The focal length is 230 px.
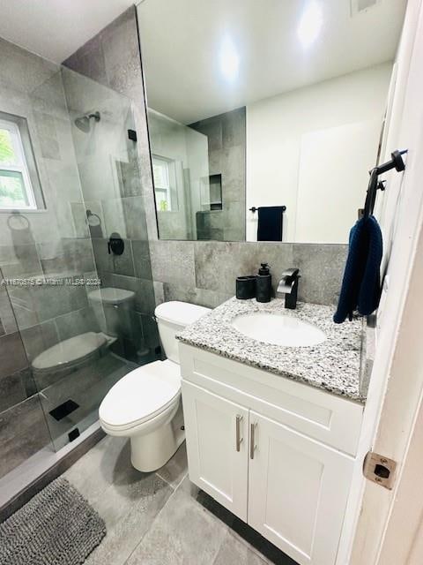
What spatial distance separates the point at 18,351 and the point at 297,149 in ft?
7.25

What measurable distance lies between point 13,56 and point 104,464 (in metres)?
2.64

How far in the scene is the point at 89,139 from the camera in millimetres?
1744

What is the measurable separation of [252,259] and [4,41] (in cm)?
207

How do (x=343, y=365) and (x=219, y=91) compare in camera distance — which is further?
(x=219, y=91)

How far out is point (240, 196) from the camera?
4.26ft

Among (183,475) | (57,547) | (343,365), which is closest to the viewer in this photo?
(343,365)

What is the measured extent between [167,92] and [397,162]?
144 centimetres

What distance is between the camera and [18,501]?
1167 millimetres

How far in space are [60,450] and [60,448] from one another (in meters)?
0.01

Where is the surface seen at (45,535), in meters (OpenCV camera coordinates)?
(-0.75, 1.15, 1.05)

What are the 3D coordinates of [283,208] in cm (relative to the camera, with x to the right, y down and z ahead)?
(36, -37, 117)

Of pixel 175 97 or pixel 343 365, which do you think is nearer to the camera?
pixel 343 365

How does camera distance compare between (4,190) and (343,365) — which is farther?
(4,190)

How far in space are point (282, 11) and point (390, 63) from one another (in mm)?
523

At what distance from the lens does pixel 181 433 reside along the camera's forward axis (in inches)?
58.6

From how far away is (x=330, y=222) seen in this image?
41.9 inches

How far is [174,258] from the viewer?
1579 mm

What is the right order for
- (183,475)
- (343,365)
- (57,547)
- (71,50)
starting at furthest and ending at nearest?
(71,50) → (183,475) → (57,547) → (343,365)

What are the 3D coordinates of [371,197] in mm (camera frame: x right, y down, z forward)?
(407, -217, 590)

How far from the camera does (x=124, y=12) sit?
1.31 m

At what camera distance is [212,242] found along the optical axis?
54.6 inches

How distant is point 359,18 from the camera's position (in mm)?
878
